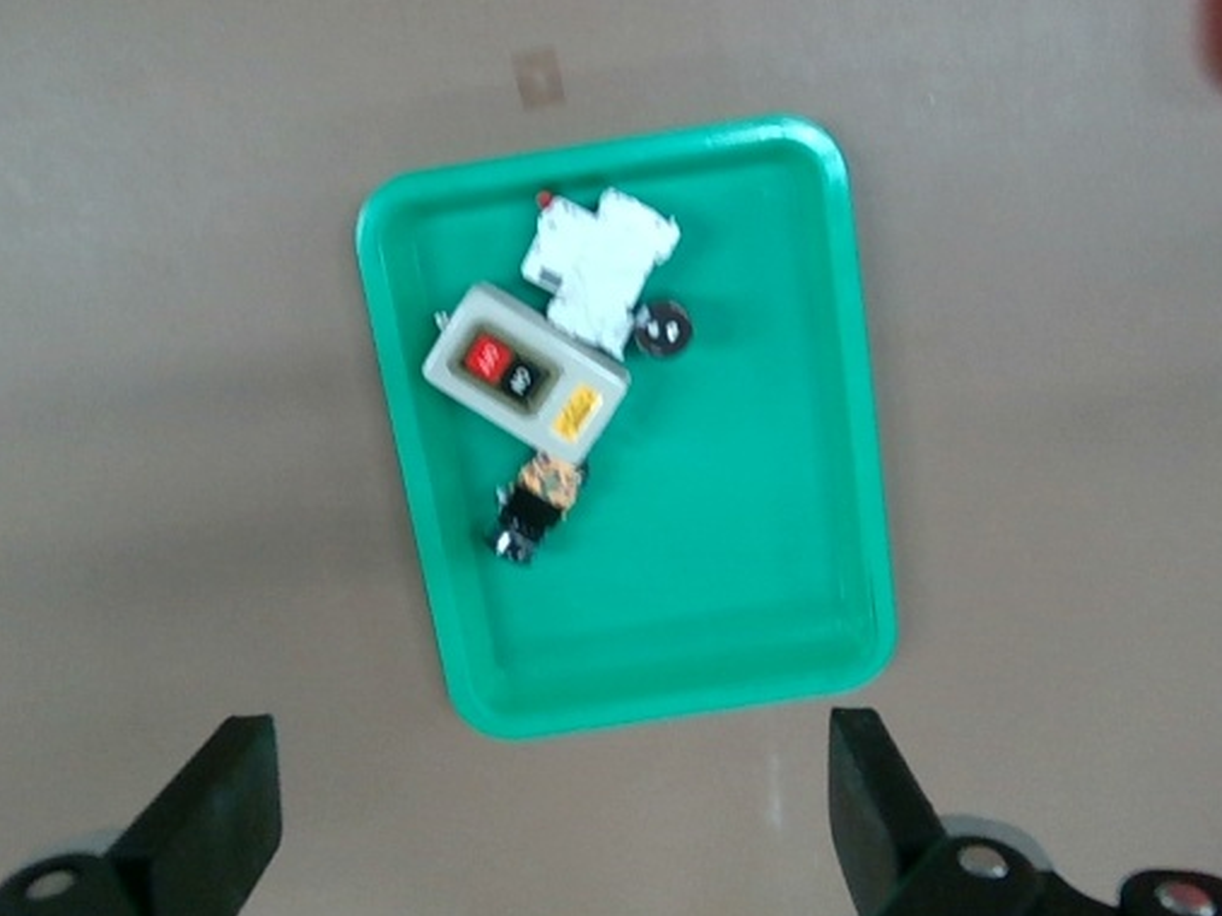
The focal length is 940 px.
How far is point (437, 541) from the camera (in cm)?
52.3
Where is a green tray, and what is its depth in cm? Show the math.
Pixel: (714, 577)
Endpoints: (591, 146), (680, 715)
Size in the image = sqrt((680 - 591)**2 + (715 - 146)**2) = 576 px
Real size ~ 33.1 cm
Depth = focal length * real size / size in the image = 940 * 33.1 / 576 = 54.0 cm
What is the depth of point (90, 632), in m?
0.567
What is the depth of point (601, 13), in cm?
50.0
